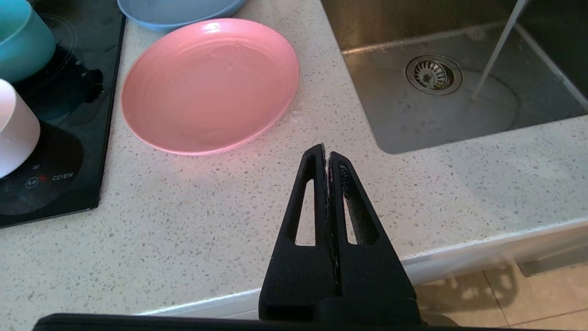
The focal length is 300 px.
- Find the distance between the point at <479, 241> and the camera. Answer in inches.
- 9.9 inches
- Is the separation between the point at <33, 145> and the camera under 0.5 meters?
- Yes
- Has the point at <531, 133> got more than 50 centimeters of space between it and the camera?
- No
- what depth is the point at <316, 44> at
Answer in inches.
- 15.0 inches
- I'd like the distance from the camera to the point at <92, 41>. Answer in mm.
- 424 millimeters
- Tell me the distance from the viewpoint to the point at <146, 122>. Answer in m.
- 0.324 meters
